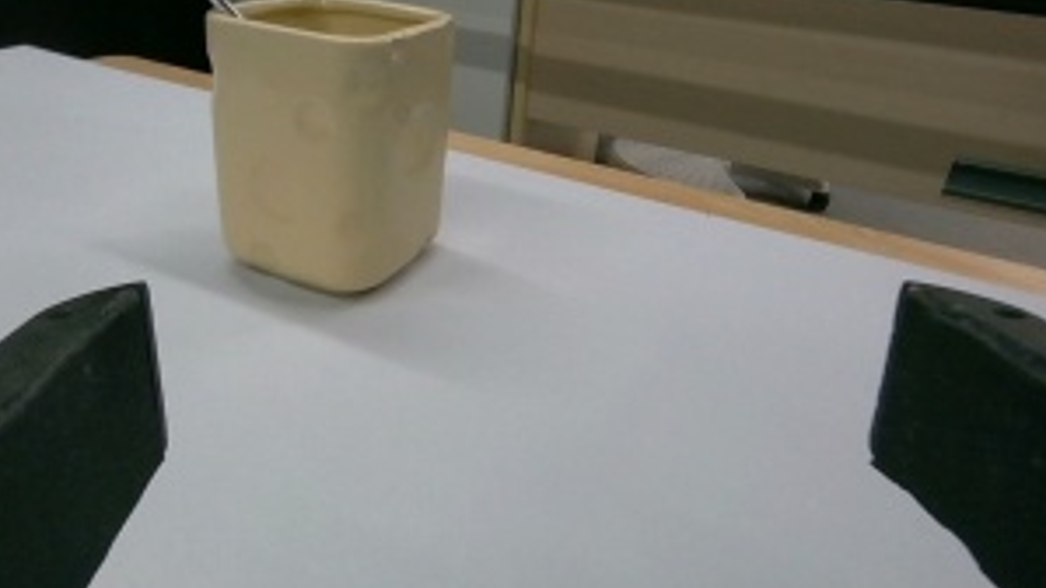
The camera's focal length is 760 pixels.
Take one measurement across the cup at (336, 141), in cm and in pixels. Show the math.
Physical size: about 9.6 cm
Endpoints: (213, 135), (444, 147)
Size in pixels = sqrt((444 - 213)^2 + (147 - 135)^2) = 231 px
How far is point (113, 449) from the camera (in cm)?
7.9
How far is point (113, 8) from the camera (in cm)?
158.9
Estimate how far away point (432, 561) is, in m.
0.203
